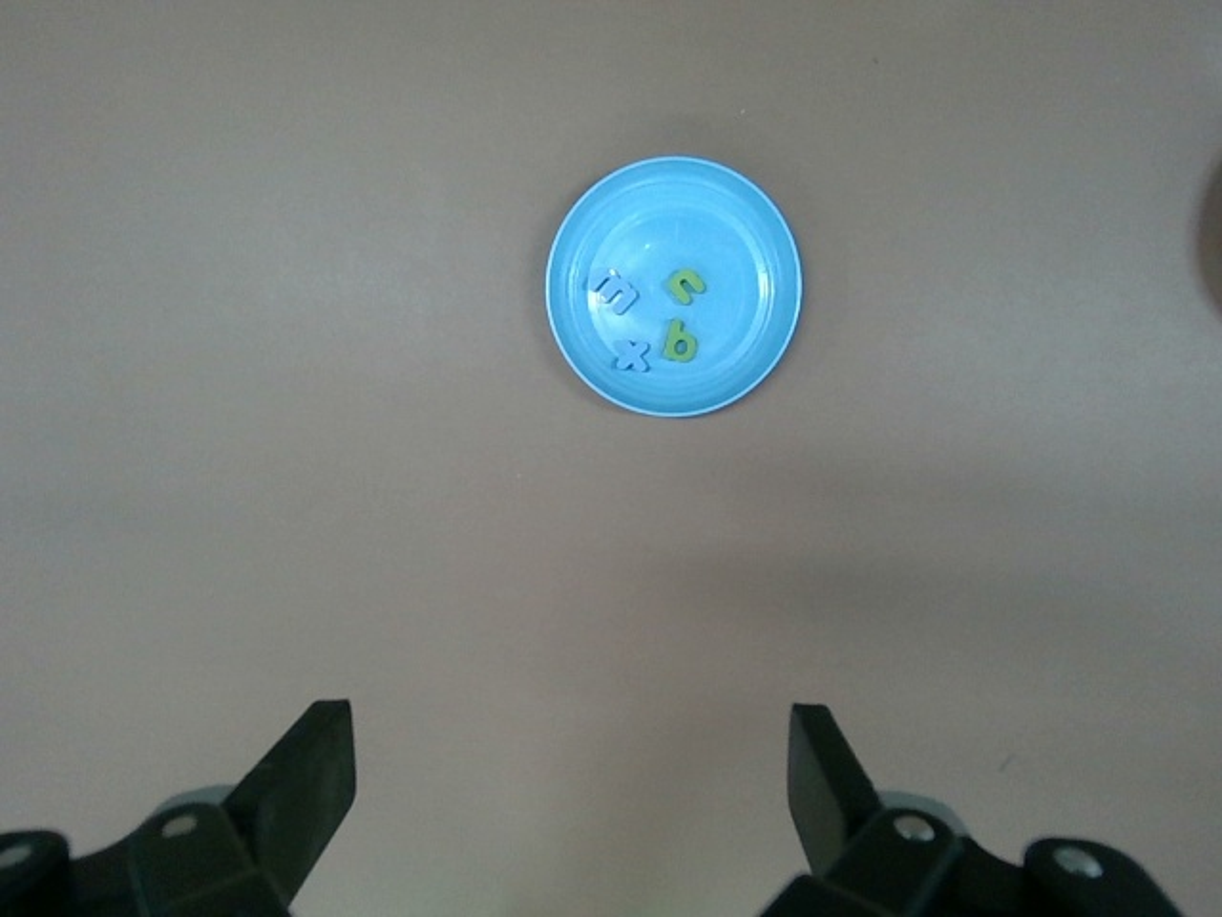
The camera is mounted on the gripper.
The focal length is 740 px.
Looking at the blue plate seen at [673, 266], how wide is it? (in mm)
200mm
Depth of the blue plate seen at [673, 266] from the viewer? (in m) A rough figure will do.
0.59m
